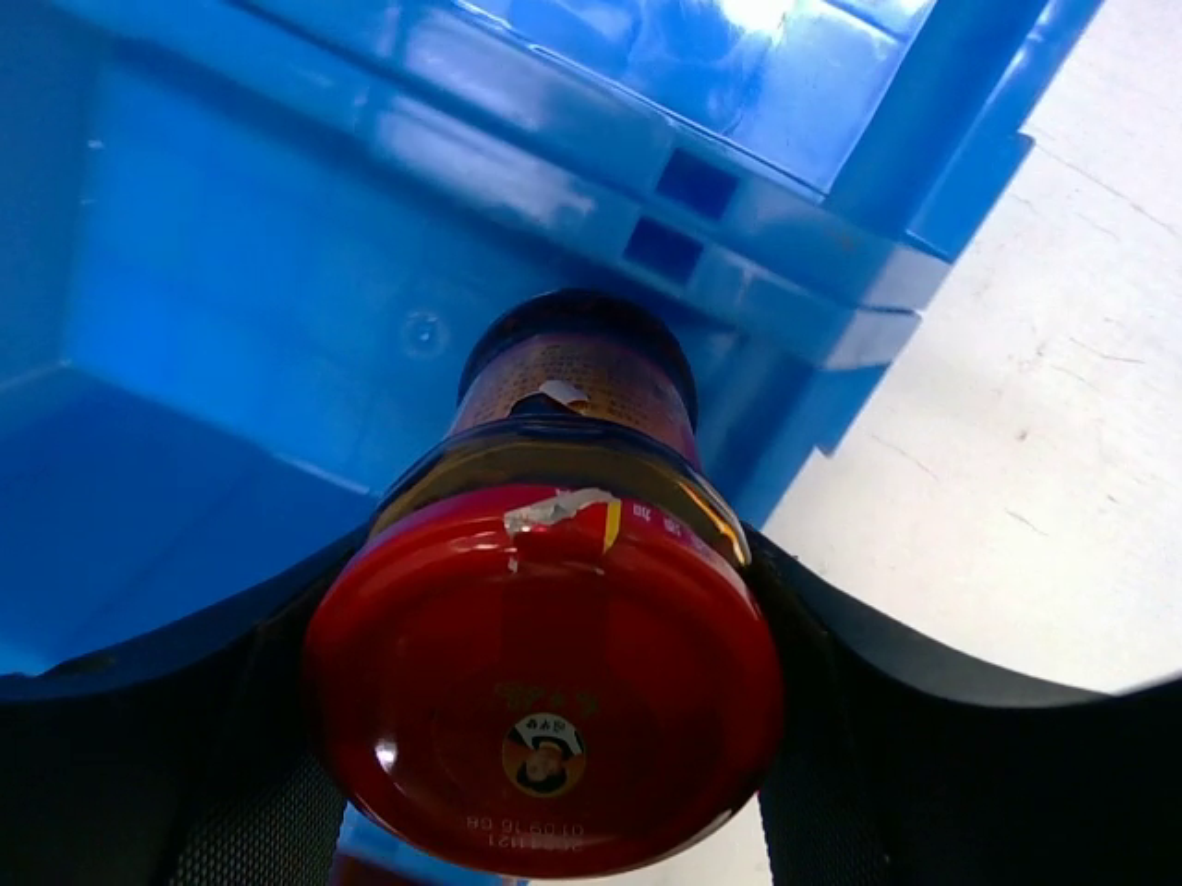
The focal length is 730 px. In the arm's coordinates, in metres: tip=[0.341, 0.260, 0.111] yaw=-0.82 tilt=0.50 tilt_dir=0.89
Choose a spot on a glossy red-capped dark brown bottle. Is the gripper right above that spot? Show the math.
Glossy red-capped dark brown bottle: pixel (543, 669)
Where the gripper would land: (560, 534)
Offset right in the picture ≈ 0.005 m, after correcting for the viewing angle (in raw pixels, the point is left of the landing spot)
Offset up in the picture ≈ 0.011 m, after correcting for the viewing angle (in raw pixels, the point is below the landing spot)
Picture right, in the arm's axes = (cos(yaw), sin(yaw)) = (cos(-0.82), sin(-0.82)) = (0.682, -0.731)
Picture up, in the arm's axes = (-sin(yaw), cos(yaw)) = (0.731, 0.682)
Move = offset right · picture right + offset up · picture up = 0.005 · (0.682, -0.731) + 0.011 · (0.731, 0.682) = (0.011, 0.004) m
Goal = tip + move = (0.341, 0.260) + (0.011, 0.004) = (0.352, 0.264) m
Distance to move = √(0.011² + 0.004²) = 0.012 m
Lined up (within 0.02 m)? 0.012 < 0.02, so yes
